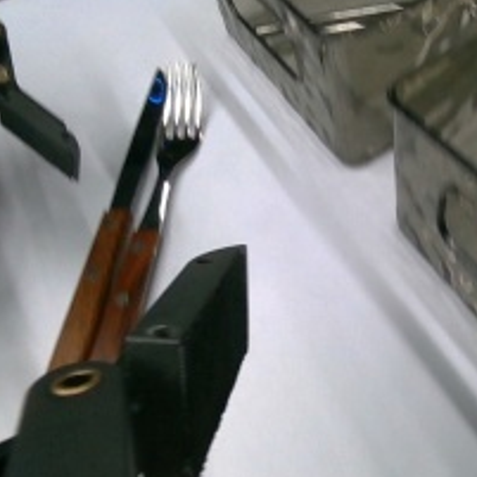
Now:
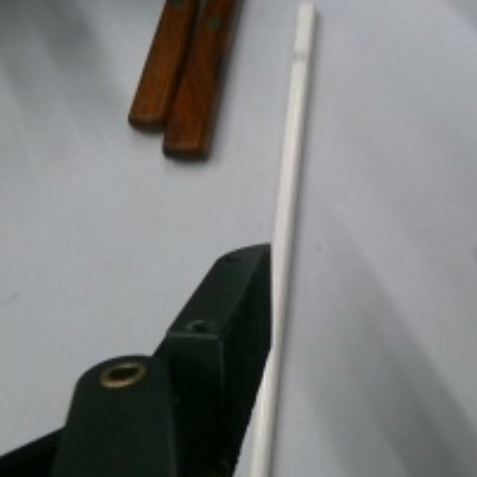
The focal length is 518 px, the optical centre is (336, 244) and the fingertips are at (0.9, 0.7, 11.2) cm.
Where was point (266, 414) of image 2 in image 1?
out of view
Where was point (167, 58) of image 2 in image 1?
[78, 335]
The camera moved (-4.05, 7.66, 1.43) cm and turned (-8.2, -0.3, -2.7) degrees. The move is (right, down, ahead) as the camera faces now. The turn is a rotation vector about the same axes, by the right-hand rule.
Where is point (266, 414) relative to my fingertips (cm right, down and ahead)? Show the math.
Match in image 1: out of view, so can't triangulate
Depth ≈ 15.1 cm
Right of the camera = (x − centre x) × depth / focal length = (266 − 336) × 15.1 / 518 = -2.0 cm
Down from the camera = (y − centre y) × depth / focal length = (414 − 244) × 15.1 / 518 = 5.0 cm
Offset = (right, down, depth) − fingertips = (-2.0, 5.0, 15.1) − (0.9, 0.7, 11.2) = (-2.9, 4.3, 3.9) cm
Between the fingers? no
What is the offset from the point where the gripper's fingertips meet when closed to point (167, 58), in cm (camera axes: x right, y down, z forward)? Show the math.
Match in image 1: (78, 335)
Lens distortion: small
Without the rotation = (78, 335) rotated by (8.2, 0.3, 2.7) degrees = (82, 248)
Shift in y = 248 − 58 = 190 px
Pixels from centre = 248 − 244 = 4 px
Depth = (focal length × move down − pixels from centre × move ahead) / shift = (518 × 7.66 − 4 × 1.43) / 190 = (3967.88 − 5.72) / 190 = 3962.16 / 190 = 20.9 cm
Right of the camera = (x − centre x) × depth / focal length = (167 − 336) × 20.9 / 518 = -6.8 cm
Down from the camera = (y − centre y) × depth / focal length = (58 − 244) × 20.9 / 518 = -7.5 cm
Offset = (right, down, depth) − fingertips = (-6.8, -7.5, 20.9) − (0.9, 0.7, 11.2) = (-7.7, -8.2, 9.7) cm
Between the fingers? no
